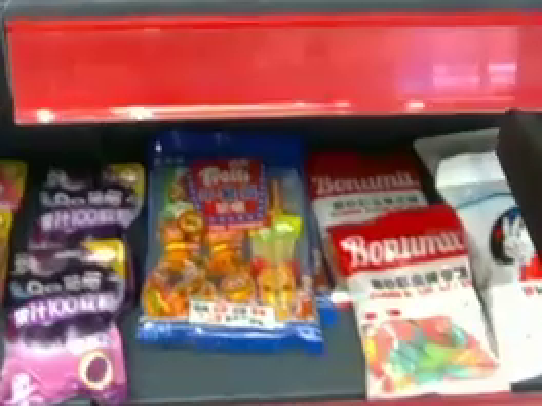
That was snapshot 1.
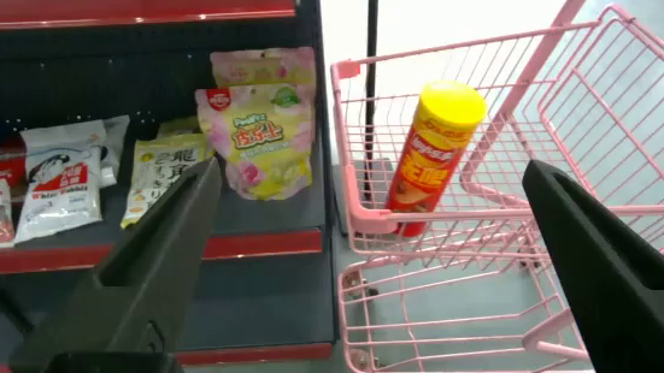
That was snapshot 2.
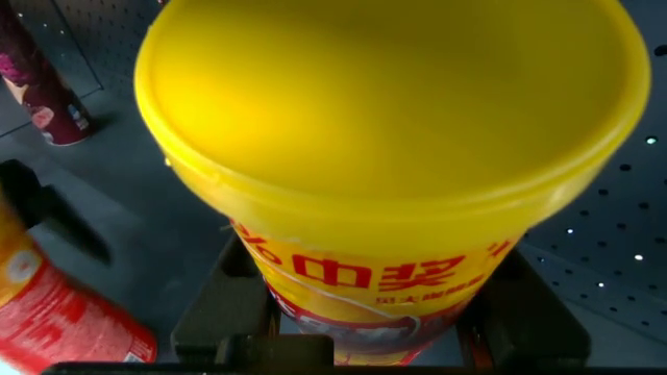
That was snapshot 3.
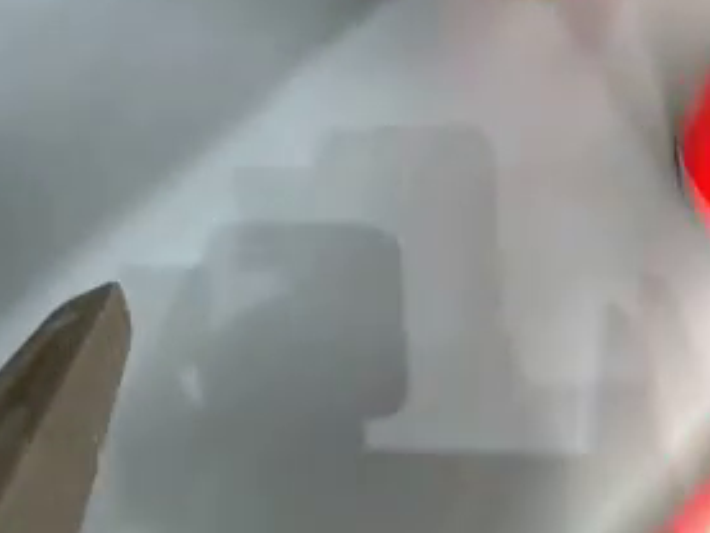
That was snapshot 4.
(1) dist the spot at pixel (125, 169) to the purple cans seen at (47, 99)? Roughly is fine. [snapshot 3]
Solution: approx 5 inches
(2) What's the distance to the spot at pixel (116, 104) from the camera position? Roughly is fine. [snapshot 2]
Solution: About 31 inches from the camera.
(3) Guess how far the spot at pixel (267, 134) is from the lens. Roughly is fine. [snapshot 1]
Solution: Close to 28 inches.
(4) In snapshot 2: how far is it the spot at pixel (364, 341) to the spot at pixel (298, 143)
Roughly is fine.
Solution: It comes to 23 inches.
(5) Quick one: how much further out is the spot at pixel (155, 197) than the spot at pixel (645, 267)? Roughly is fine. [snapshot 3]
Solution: The gap is 6 inches.
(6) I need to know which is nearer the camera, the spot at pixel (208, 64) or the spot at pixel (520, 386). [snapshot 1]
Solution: Going with the spot at pixel (208, 64).
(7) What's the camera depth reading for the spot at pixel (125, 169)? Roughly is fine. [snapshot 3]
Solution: It's roughly 18 inches from the lens.
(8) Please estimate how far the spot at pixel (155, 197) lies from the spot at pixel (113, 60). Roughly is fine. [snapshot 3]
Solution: Approximately 10 inches.
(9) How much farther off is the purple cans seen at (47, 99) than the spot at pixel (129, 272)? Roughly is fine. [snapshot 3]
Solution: About 3 inches.
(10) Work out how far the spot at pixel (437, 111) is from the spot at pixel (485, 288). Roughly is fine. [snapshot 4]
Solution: I get 2 inches.
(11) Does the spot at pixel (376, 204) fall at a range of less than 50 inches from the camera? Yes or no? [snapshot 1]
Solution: yes
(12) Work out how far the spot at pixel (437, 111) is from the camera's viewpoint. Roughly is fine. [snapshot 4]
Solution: I'd estimate 9 inches.
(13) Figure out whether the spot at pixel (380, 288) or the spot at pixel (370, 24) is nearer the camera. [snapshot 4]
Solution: I'd say the spot at pixel (380, 288).
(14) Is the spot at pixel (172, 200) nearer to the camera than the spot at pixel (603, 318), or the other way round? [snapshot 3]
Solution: Pretty sure it's the spot at pixel (603, 318).
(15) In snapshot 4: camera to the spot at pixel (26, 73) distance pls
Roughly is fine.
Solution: 10 inches from the camera.
